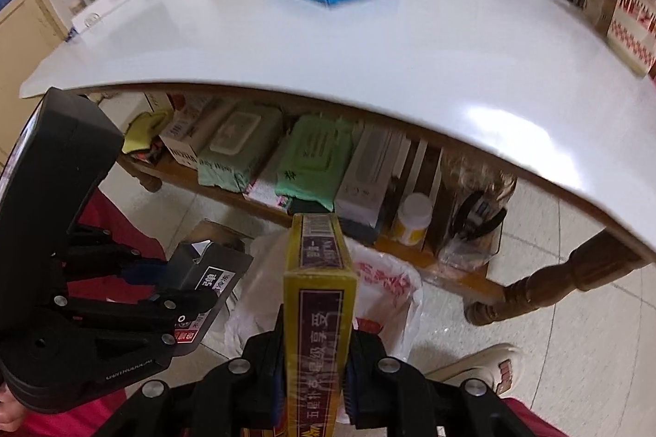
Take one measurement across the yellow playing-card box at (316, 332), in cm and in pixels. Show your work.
Physical span ≈ 1.9 cm
Endpoints: (283, 332), (351, 333)
Apparent span = √((351 - 283)² + (333 - 332)²) = 68 px
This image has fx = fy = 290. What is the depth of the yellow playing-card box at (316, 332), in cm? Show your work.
Depth = focal length · physical span / apparent span = 290 · 1.9 / 68 = 8.1 cm
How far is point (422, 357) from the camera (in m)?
0.511
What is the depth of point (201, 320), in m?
0.164
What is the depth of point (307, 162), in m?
0.422
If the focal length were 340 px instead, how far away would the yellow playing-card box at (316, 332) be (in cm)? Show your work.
Depth = focal length · physical span / apparent span = 340 · 1.9 / 68 = 9.5 cm
